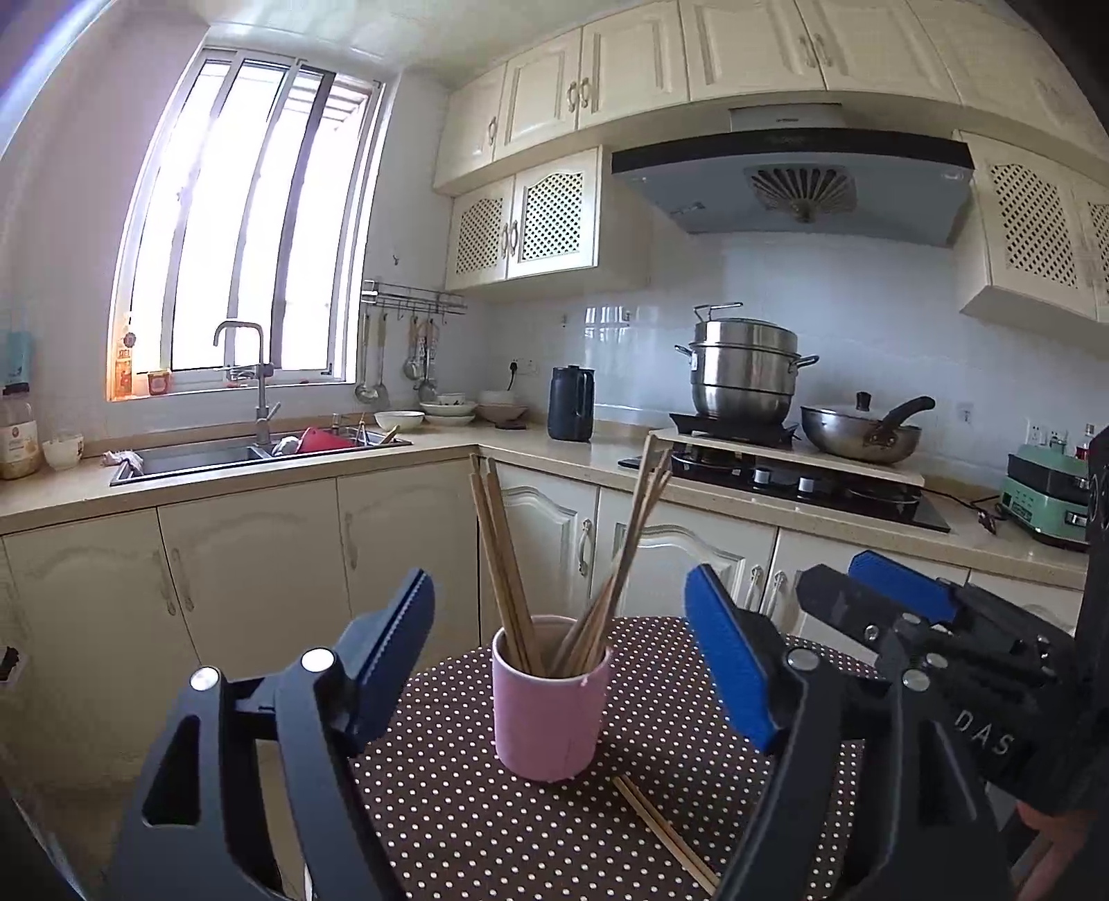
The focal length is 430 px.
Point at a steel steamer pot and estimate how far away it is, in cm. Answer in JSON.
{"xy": [746, 373], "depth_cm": 91.9}
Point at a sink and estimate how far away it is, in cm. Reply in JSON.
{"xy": [208, 453], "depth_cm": 94.7}
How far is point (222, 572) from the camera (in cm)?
65.9
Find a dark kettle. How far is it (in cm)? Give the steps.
Pixel: (570, 403)
Endpoints: (549, 402), (594, 405)
Apparent size = sqrt((594 - 549)**2 + (405 - 402)**2) = 45 px
Real size ~ 14.0 cm
Depth = focal length * real size / apparent size = 430 * 14.0 / 45 = 133.8 cm
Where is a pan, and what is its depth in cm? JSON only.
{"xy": [863, 430], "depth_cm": 71.3}
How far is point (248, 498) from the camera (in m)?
0.699
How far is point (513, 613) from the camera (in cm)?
29.6
